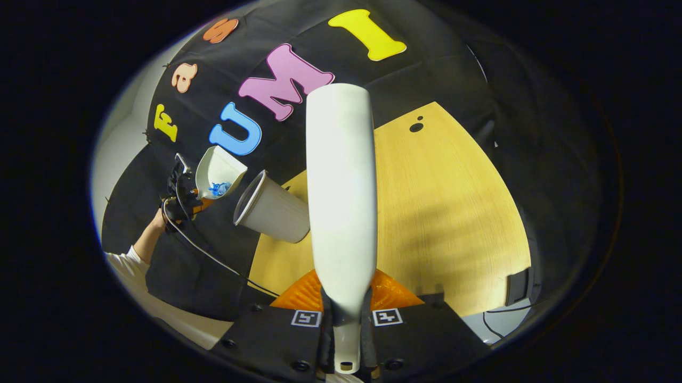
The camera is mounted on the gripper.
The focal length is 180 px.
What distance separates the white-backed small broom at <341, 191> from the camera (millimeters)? roughly 85 mm
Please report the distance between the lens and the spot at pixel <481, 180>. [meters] roughly 0.290 m
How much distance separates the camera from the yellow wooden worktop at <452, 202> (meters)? roughly 0.321 m
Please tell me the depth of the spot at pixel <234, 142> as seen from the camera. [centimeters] roughly 69.6 cm
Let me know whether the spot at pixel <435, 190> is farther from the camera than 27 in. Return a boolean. false
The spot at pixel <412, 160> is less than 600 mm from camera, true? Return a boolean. true
